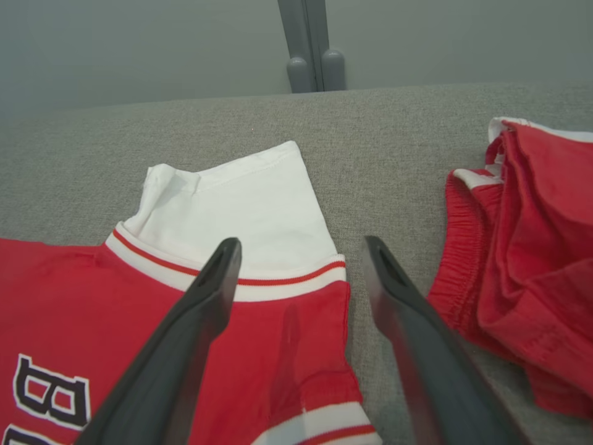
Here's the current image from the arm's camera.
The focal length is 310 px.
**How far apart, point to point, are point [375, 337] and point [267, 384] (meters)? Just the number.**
0.055

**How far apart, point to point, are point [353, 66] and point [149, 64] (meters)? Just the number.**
0.353

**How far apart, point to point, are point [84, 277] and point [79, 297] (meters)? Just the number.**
0.013

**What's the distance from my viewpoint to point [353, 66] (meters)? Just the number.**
0.487

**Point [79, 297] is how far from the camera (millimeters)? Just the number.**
171

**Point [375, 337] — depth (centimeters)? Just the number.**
14.5

